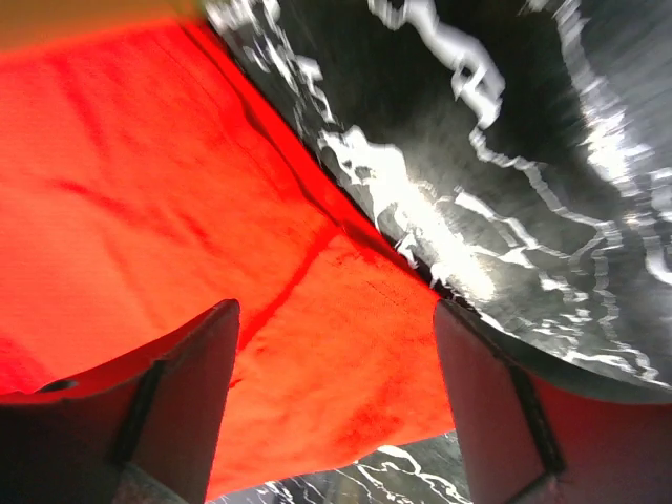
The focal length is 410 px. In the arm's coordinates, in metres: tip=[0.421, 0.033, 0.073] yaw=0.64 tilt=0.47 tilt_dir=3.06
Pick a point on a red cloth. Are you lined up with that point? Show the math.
Red cloth: at (154, 202)
Going straight down, the gripper lands at: (382, 232)
Error right in the picture: about -0.136 m
Error up in the picture: about -0.003 m
Picture right, in the arm's axes = (cos(yaw), sin(yaw)) = (cos(0.64), sin(0.64)) = (0.802, 0.597)
Picture up, in the arm's axes = (-sin(yaw), cos(yaw)) = (-0.597, 0.802)
Move = error right * picture right + error up * picture up = -0.136 * (0.802, 0.597) + (-0.003) * (-0.597, 0.802) = (-0.107, -0.084) m
Goal = tip + move = (0.421, 0.033) + (-0.107, -0.084) = (0.314, -0.051) m
Length of the move = sqrt((-0.107)^2 + (-0.084)^2) = 0.136 m
Lined up (within 0.02 m)? 0.136 >= 0.02, so no
